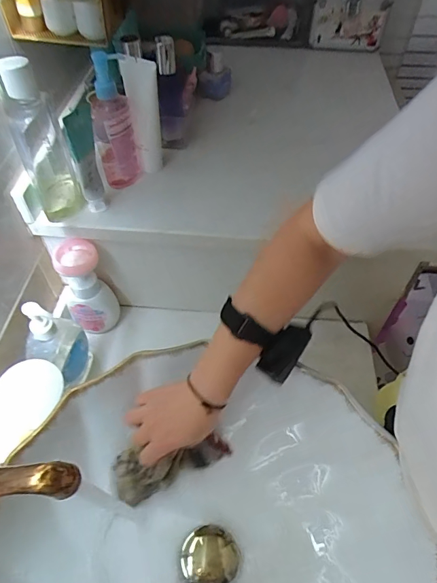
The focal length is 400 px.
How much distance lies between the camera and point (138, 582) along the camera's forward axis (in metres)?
0.441

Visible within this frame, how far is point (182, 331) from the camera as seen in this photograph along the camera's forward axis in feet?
2.379

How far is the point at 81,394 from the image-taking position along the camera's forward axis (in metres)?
0.467

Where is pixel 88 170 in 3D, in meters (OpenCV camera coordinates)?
(-0.176, -0.162, 0.548)

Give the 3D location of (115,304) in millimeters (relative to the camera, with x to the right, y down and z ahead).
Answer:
(-177, 23, 691)

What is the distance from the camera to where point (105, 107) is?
0.550 m

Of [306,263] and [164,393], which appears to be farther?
[164,393]

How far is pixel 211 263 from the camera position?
2.021 ft

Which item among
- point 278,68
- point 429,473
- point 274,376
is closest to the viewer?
point 429,473

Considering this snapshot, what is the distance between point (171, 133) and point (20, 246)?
303 millimetres

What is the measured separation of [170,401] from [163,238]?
0.237 m

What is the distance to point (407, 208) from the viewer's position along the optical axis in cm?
30.0

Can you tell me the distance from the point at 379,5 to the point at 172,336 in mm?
871

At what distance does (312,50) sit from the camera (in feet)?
3.186

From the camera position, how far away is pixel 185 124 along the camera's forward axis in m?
0.681

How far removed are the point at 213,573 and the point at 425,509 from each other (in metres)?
0.247

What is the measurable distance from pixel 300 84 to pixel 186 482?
868mm

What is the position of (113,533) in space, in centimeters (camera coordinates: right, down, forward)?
(-12.3, 28.3, 46.1)

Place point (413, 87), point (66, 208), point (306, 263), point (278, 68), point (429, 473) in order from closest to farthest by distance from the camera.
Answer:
point (429, 473)
point (306, 263)
point (66, 208)
point (278, 68)
point (413, 87)

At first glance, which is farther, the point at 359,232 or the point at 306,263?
the point at 306,263

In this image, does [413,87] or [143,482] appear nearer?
[143,482]

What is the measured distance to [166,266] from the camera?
0.631 meters

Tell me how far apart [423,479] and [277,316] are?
7.54 inches
